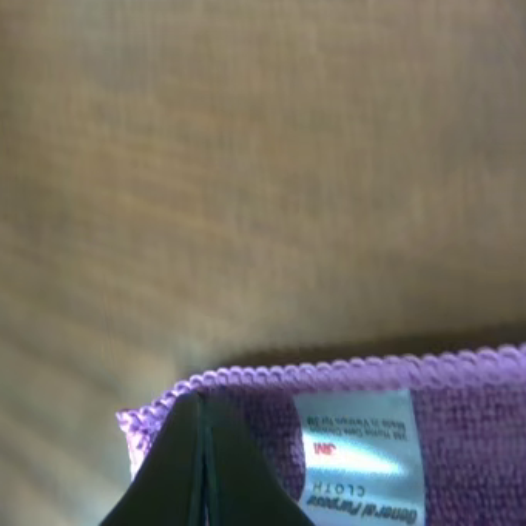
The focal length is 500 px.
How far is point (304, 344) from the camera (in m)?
0.100
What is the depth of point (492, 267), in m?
0.092
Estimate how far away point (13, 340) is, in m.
0.126
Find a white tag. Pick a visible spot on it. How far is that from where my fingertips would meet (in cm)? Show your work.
Where the fingertips would meet: at (195, 430), depth ≈ 9.5 cm
White tag: at (363, 486), depth ≈ 8.8 cm
Ahead = object depth - fingertip depth = 8.8 - 9.5 = -0.7 cm
Right of the fingertips ≈ 3.0 cm
Down from the fingertips ≈ 0.8 cm
Distance = √(ahead² + right² + down²) = √((-0.7)² + 3.0² + 0.8²) = 3.2 cm
